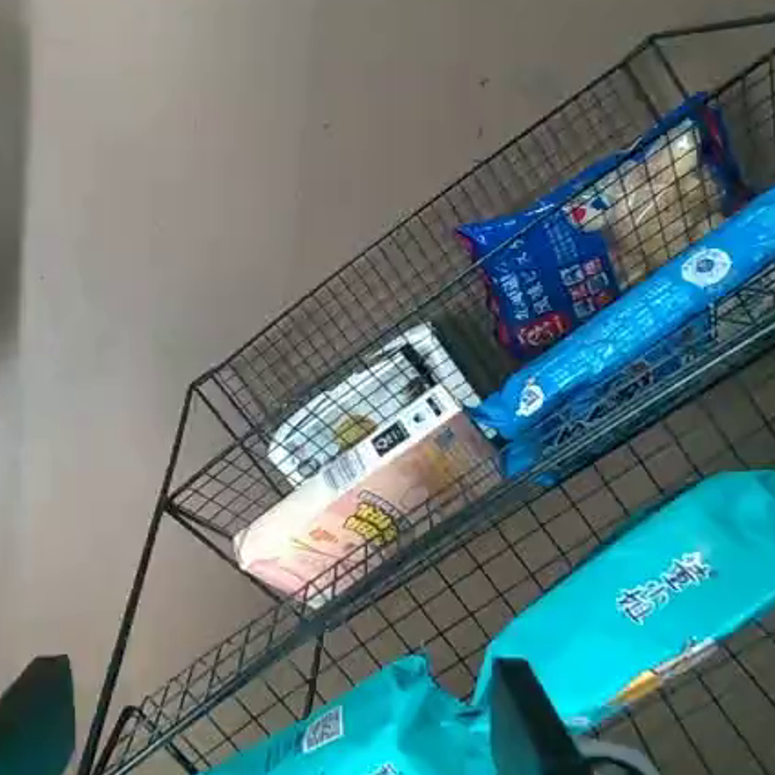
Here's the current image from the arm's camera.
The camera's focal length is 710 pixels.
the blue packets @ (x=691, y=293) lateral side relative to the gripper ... Right
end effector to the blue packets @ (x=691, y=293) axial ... 21.5 cm
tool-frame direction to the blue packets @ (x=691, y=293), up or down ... Up
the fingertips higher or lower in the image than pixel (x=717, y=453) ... Lower
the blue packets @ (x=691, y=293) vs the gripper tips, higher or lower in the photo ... Higher
